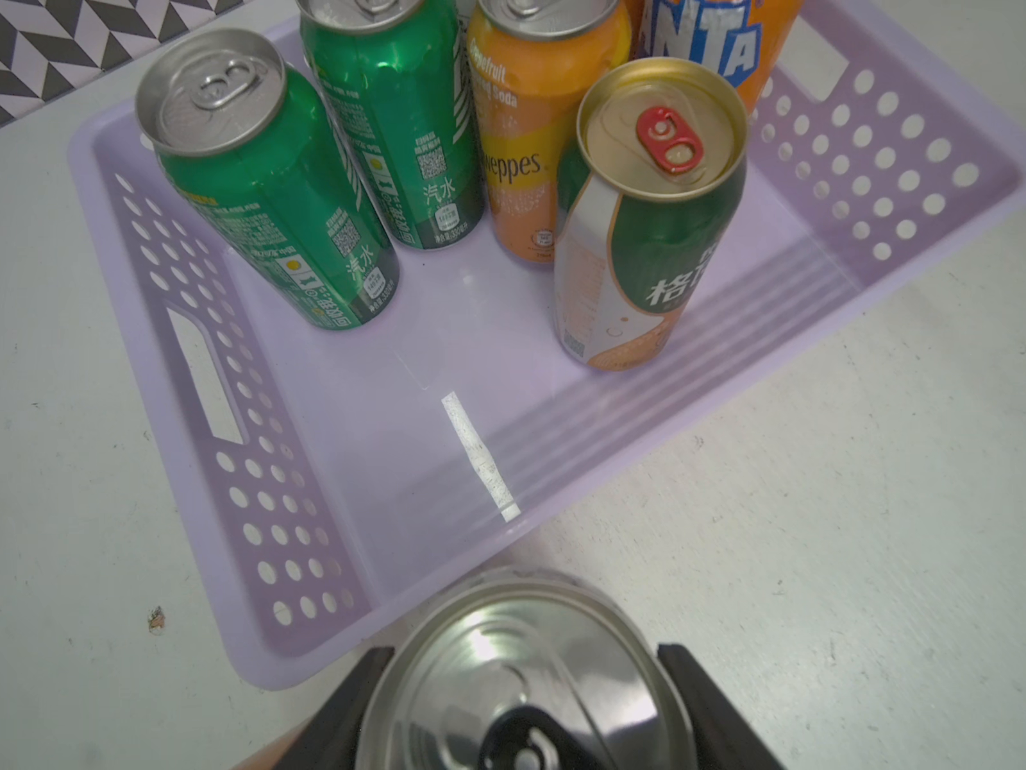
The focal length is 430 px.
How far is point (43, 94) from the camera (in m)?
0.342
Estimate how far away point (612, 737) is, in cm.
7.1
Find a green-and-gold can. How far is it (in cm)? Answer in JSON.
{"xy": [655, 162], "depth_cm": 14.0}
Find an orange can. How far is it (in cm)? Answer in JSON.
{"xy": [543, 46], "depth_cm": 15.6}
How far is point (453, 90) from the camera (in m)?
0.192
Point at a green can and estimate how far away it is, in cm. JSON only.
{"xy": [231, 113], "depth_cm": 15.3}
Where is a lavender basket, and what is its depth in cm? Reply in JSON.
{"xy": [372, 453], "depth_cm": 23.7}
